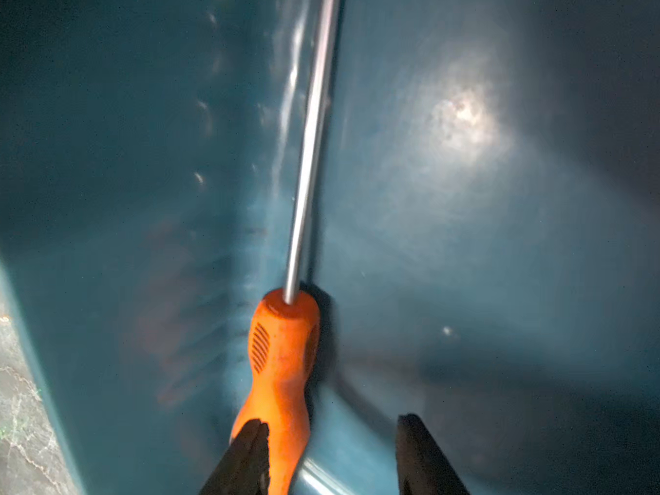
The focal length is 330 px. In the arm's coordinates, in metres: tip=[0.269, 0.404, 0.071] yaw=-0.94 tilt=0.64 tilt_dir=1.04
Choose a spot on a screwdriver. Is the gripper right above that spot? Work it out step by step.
Screwdriver: pixel (280, 379)
Where the gripper would land: (348, 420)
Offset right in the image ≈ -0.019 m
Offset up in the image ≈ 0.015 m
Image right, in the arm's axes = (cos(yaw), sin(yaw)) = (cos(-0.94), sin(-0.94)) = (0.590, -0.808)
Image up, in the arm's axes = (-sin(yaw), cos(yaw)) = (0.808, 0.590)
Move = offset right · image right + offset up · image up = -0.019 · (0.590, -0.808) + 0.015 · (0.808, 0.590) = (0.001, 0.024) m
Target = tip + move = (0.269, 0.404) + (0.001, 0.024) = (0.270, 0.428) m
Distance to move = √(0.001² + 0.024²) = 0.024 m
Lined up (within 0.02 m)? 0.024 ≥ 0.02, so no
